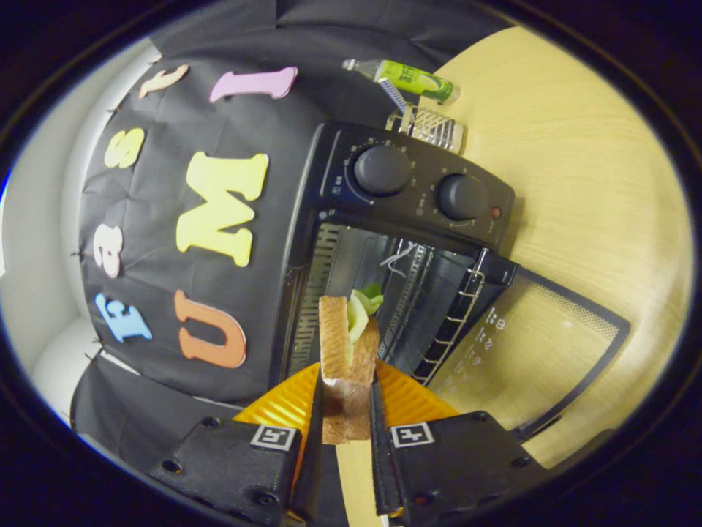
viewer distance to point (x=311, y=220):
145mm
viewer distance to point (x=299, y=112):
521mm
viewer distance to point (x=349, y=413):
92mm
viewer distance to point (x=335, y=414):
93mm
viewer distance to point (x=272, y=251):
603mm
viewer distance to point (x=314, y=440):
59mm
